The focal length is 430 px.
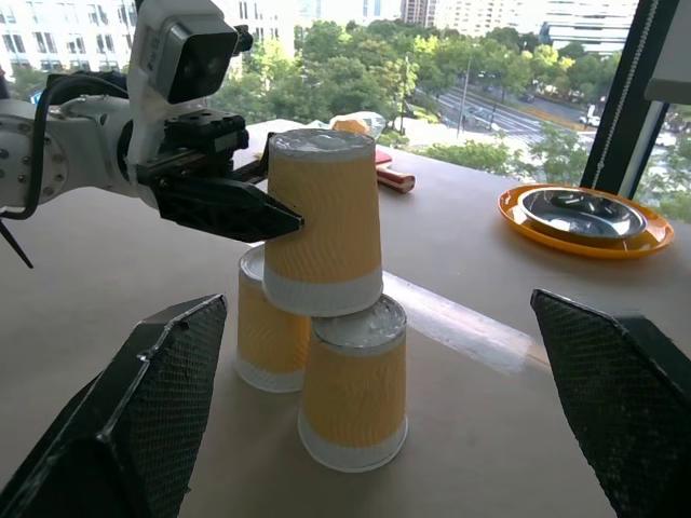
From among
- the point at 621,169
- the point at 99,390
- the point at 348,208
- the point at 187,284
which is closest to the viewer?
the point at 99,390

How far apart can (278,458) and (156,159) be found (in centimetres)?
18.1

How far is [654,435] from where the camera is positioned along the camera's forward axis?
64 mm

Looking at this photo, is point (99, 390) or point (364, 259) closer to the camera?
point (99, 390)

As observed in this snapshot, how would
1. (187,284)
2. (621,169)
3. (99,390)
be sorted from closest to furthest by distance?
1. (99,390)
2. (187,284)
3. (621,169)

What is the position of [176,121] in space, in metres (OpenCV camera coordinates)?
(-0.089, -0.077, 0.236)

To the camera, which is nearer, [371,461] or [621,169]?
[371,461]

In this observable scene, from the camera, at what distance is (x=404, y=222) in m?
0.528

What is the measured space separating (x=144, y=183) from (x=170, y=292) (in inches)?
7.62

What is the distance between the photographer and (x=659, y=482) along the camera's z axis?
2.47 inches

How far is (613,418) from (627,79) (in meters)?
0.766

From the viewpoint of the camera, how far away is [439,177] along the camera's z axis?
2.181 feet

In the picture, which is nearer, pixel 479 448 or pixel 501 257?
pixel 479 448

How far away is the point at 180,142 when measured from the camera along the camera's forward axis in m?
0.238

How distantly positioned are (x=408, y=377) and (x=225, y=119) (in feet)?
0.684

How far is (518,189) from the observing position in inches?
22.53

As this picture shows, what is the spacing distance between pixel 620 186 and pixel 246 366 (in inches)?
27.26

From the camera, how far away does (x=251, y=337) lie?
0.287 metres

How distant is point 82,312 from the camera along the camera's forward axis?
0.368m

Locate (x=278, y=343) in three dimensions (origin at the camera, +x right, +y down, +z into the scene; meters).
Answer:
(-0.039, 0.054, 0.280)

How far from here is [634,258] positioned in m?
0.457

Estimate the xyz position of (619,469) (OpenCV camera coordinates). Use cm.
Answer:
(4.7, 3.5, 7.1)

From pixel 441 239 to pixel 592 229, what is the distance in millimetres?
186
